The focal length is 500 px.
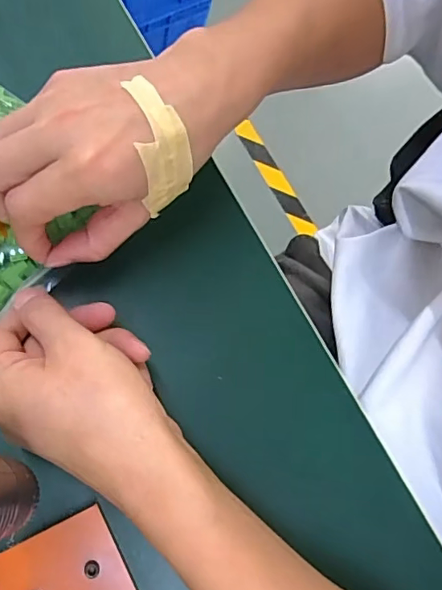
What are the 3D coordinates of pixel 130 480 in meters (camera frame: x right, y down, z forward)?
(-0.041, 0.083, 0.216)

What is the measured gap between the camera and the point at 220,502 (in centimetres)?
22.1

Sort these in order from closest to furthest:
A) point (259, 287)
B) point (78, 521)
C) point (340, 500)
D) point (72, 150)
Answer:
1. point (72, 150)
2. point (78, 521)
3. point (340, 500)
4. point (259, 287)

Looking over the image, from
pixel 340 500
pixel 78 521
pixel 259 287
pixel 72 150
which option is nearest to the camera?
pixel 72 150

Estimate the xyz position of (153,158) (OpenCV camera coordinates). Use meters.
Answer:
(-0.036, -0.067, 0.256)

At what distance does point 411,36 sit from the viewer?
372mm

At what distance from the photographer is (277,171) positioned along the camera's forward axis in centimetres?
121.9

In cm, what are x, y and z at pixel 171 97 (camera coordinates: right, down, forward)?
(-2.8, -9.7, 26.1)

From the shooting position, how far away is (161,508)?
0.214 meters

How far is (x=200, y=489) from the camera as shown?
21.8cm

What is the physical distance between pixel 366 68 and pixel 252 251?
15.6cm

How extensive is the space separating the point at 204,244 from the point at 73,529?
0.653 feet

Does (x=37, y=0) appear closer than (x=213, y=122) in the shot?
No

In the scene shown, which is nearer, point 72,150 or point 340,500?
point 72,150

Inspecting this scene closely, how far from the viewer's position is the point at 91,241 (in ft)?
0.924

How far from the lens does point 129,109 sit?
0.252m

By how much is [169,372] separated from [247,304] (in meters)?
0.070

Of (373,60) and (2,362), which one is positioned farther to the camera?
(373,60)

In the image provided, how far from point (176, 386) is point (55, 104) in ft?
0.570

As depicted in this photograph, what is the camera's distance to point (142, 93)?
10.14 inches

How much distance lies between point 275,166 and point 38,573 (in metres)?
1.075

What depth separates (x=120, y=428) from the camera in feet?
0.711

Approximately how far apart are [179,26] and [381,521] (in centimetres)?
107.3
